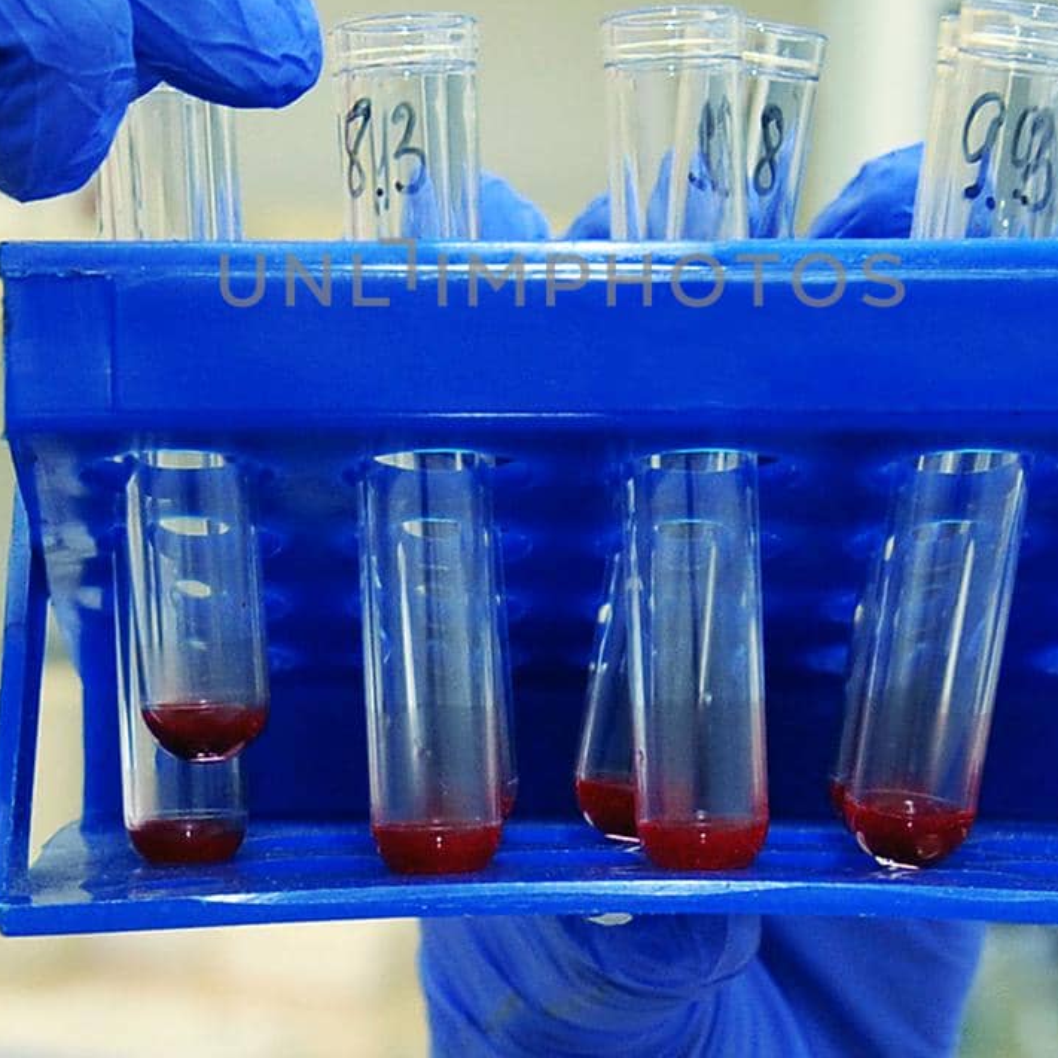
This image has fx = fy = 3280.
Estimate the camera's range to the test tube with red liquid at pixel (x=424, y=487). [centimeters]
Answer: Roughly 38.2 cm from the viewpoint.
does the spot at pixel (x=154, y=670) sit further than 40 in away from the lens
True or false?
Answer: false
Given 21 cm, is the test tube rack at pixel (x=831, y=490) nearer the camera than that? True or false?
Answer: false
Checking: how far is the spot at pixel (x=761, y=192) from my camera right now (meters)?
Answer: Roughly 0.412 m from the viewpoint.
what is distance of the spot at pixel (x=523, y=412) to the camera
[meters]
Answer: 0.367 m, roughly.
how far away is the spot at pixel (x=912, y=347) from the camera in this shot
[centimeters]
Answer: I'd say 36.4 cm.
